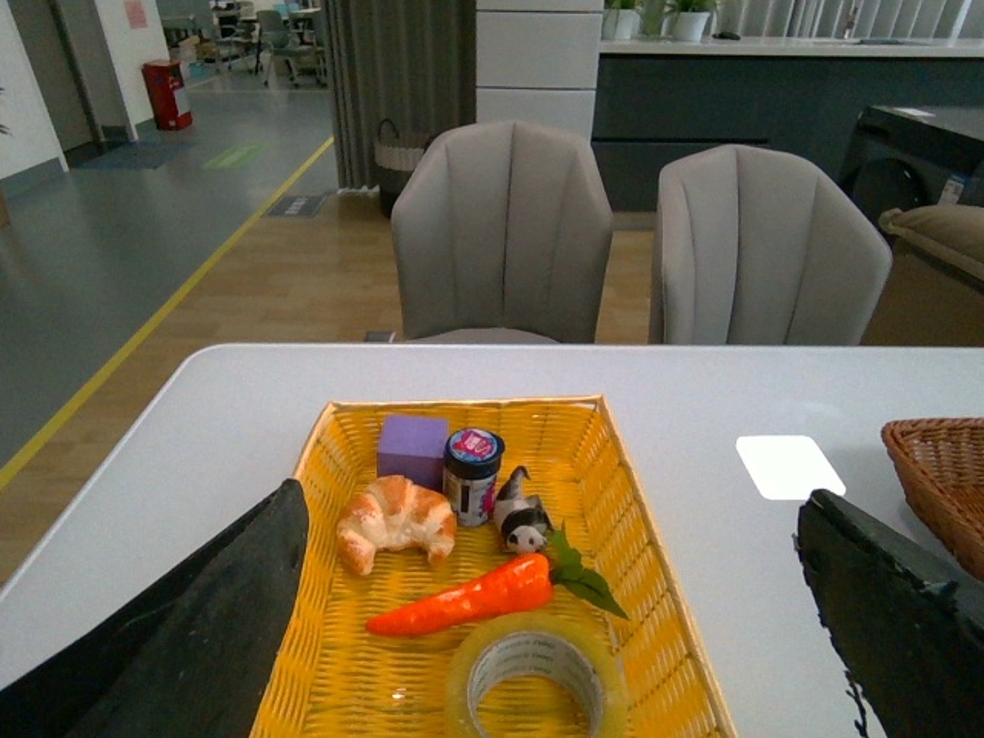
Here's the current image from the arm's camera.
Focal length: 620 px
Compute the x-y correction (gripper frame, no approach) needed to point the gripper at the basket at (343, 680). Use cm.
Left by 10.8 centimetres, then down by 31.3 centimetres.
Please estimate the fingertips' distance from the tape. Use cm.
Around 33.8 centimetres.
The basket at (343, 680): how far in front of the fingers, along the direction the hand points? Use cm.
Around 17.7 centimetres.
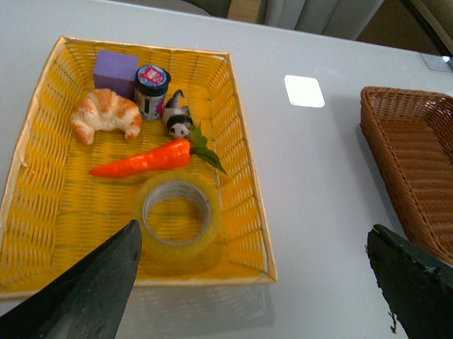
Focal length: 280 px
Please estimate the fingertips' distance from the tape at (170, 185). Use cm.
Around 27.2 centimetres.
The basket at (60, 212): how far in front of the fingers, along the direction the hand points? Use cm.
Around 20.1 centimetres.
